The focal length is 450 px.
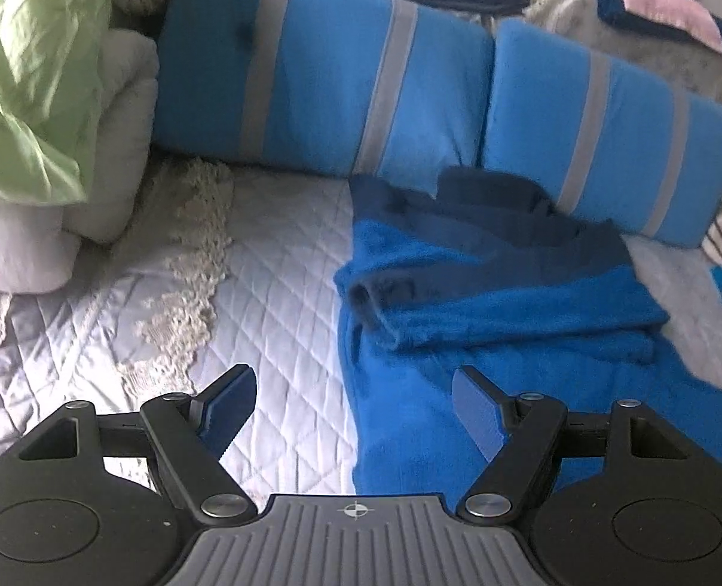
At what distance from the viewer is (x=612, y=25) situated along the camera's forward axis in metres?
0.60

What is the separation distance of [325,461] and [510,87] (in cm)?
59.9

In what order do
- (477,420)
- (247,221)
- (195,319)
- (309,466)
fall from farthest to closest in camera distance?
(247,221) > (195,319) > (309,466) > (477,420)

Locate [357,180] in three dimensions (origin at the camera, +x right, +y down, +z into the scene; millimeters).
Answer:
(-6, -167, 630)

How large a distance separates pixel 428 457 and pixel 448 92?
52.5cm

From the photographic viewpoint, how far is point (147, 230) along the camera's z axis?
0.55 metres

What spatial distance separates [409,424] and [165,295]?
327mm

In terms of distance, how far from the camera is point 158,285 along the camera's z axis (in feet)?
1.64

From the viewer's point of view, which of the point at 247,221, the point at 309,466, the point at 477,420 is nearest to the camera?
the point at 477,420

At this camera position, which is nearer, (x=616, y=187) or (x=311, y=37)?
(x=311, y=37)

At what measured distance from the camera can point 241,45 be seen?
53.2 centimetres

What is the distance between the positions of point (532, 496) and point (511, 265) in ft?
1.75

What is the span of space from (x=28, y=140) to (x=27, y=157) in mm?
15

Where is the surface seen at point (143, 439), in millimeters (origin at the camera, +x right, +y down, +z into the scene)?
(-50, 34, 87)

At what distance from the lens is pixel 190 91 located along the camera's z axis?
54.8cm

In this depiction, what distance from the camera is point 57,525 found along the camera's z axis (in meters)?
0.05

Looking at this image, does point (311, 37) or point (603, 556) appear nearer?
point (603, 556)

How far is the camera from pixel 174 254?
53.5 cm

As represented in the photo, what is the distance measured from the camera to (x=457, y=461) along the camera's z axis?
0.31 m

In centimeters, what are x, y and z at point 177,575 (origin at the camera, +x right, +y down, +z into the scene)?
(-2.4, 3.7, 4.5)

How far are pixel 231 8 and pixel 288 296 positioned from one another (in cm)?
42.3

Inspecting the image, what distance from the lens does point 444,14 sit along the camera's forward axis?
0.58 meters

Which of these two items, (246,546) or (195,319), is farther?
(195,319)
